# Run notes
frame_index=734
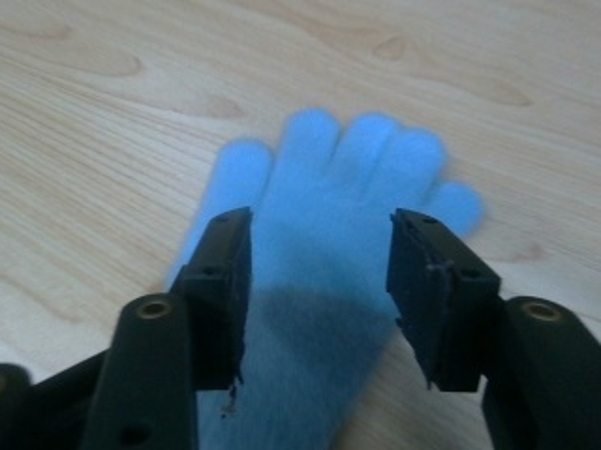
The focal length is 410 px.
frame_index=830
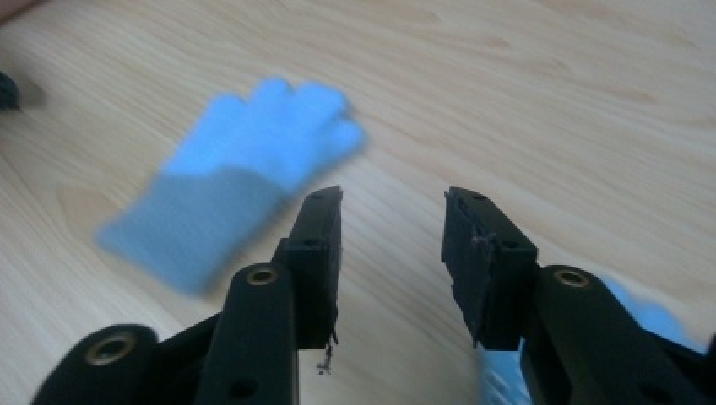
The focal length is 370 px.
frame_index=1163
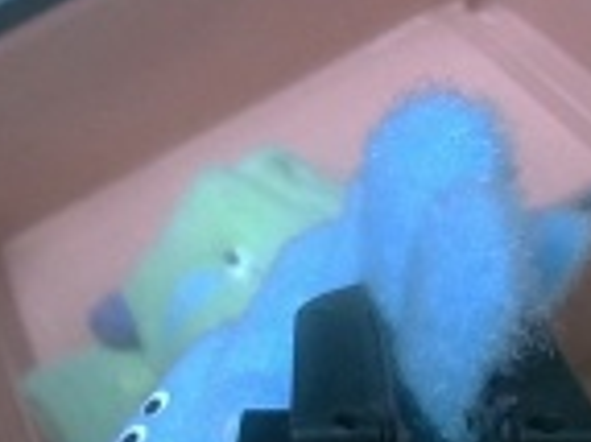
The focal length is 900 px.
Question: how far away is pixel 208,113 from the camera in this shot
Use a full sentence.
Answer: The estimated depth of pixel 208,113 from the camera is 368 mm.

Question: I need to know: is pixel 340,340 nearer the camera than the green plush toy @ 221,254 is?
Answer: yes

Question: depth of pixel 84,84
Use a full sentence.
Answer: From the viewpoint of this photo, pixel 84,84 is 339 mm away.

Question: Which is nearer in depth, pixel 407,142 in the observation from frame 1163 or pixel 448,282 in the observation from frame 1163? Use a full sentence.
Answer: Comparing pixel 407,142 in the observation from frame 1163 and pixel 448,282 in the observation from frame 1163, the smaller distance from the camera belongs to pixel 448,282 in the observation from frame 1163.

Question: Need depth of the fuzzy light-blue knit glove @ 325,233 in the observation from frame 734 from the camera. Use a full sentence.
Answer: The scene depth at the fuzzy light-blue knit glove @ 325,233 in the observation from frame 734 is 114 mm.

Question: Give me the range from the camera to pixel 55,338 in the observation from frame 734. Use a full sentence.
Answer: From the lens, pixel 55,338 in the observation from frame 734 is about 126 mm away.

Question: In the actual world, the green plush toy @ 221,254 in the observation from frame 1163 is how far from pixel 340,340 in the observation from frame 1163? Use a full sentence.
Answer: The distance separating the green plush toy @ 221,254 in the observation from frame 1163 and pixel 340,340 in the observation from frame 1163 is roughly 173 mm.

